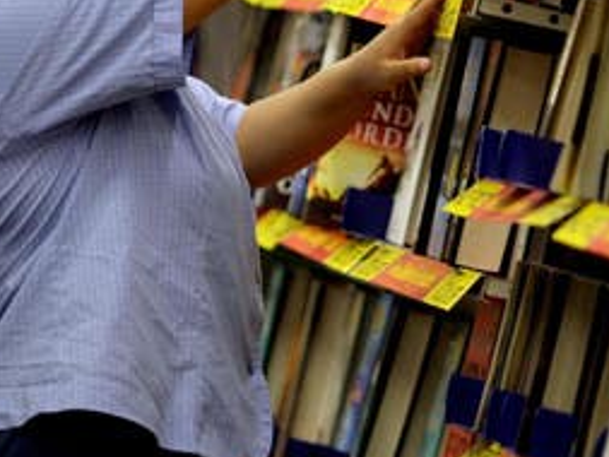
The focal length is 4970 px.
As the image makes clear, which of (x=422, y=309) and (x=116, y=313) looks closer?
(x=116, y=313)

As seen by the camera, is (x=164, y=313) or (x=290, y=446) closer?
(x=164, y=313)

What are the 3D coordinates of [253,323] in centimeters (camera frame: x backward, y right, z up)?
(-721, -7, -14)

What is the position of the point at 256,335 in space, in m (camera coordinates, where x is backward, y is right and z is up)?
(-7.27, -0.07, -0.16)

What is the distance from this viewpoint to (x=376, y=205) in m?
8.11

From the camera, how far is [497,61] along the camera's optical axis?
7630mm

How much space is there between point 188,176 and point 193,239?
0.09 meters

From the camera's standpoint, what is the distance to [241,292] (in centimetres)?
705

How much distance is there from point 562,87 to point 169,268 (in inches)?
23.5

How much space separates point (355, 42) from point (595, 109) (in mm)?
1980

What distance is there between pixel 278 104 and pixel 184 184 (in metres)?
0.87

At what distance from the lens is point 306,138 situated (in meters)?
7.73

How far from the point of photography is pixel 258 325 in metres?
7.29

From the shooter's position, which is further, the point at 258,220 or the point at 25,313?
the point at 258,220

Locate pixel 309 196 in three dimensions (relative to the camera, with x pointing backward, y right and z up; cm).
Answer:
(-868, 1, 6)

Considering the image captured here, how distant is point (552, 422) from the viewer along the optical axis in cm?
683

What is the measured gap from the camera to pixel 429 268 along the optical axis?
25.4 ft

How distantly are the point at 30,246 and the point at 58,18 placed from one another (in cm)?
38

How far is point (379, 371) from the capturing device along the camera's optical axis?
848 cm

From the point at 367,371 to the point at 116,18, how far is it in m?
2.04

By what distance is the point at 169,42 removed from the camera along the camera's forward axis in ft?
21.7
